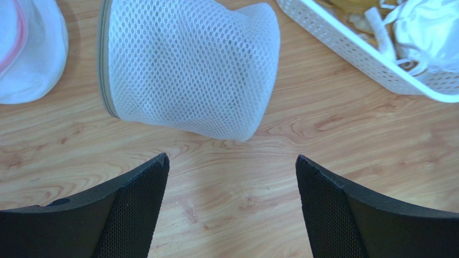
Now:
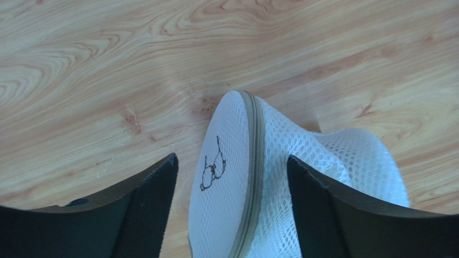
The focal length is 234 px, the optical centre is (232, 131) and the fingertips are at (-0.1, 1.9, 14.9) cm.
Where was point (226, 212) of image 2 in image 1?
out of view
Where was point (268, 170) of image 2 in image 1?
out of view
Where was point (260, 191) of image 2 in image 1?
out of view
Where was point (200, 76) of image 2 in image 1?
[247, 180]
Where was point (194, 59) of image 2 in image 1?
[244, 168]
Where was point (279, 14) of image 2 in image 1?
[307, 140]
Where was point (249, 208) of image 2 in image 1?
out of view
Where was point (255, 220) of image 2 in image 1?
out of view
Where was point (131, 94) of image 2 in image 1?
[192, 191]
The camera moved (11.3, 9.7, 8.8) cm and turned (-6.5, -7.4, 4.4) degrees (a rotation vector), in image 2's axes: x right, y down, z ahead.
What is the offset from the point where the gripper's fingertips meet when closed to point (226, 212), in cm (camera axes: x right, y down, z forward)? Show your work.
In image 1: out of view, so can't triangulate
Estimated depth ≈ 15.2 cm
Right of the camera = (x - centre x) · depth / focal length = (226 - 232) · 15.2 / 234 = -0.4 cm
Down from the camera = (y - centre y) · depth / focal length = (212 - 131) · 15.2 / 234 = 5.3 cm
From the fingertips = (right, down, depth) - fingertips = (-0.4, 5.3, 15.2) - (-0.1, 1.9, 14.9) = (-0.3, 3.4, 0.3) cm
Would closing now pinch that exact spot? no
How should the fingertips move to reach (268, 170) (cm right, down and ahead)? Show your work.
In image 1: out of view, so can't triangulate
Estimated depth ≈ 14.0 cm
Right of the camera = (x - centre x) · depth / focal length = (268 - 232) · 14.0 / 234 = 2.2 cm
Down from the camera = (y - centre y) · depth / focal length = (170 - 131) · 14.0 / 234 = 2.3 cm
From the fingertips = (right, down, depth) - fingertips = (2.2, 2.3, 14.0) - (-0.1, 1.9, 14.9) = (2.3, 0.4, -0.9) cm
Would closing now pinch that exact spot? maybe
